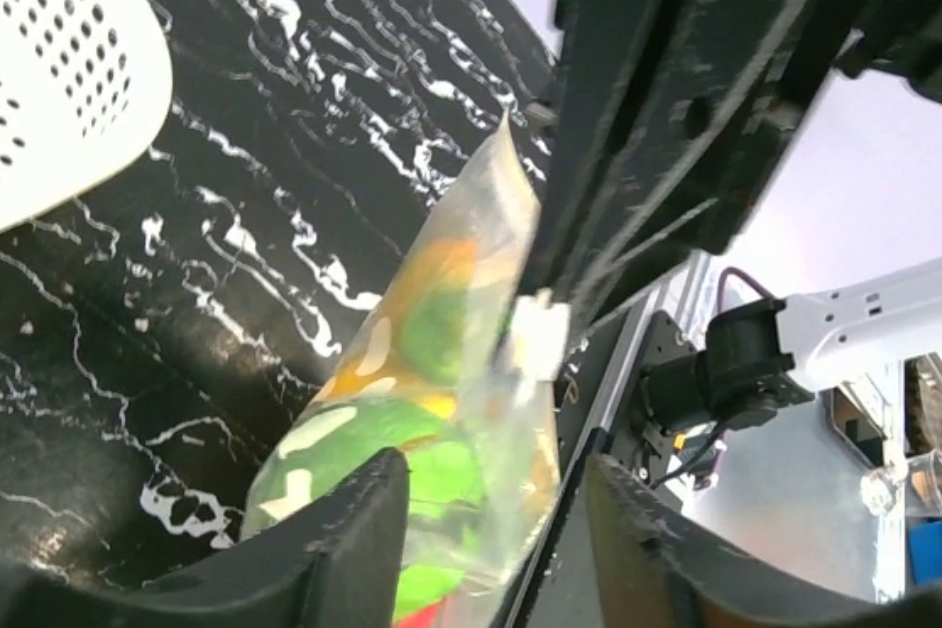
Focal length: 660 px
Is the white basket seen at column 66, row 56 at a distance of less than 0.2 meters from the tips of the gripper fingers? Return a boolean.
false
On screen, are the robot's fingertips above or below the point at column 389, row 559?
above
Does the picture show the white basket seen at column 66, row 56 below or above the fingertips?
above
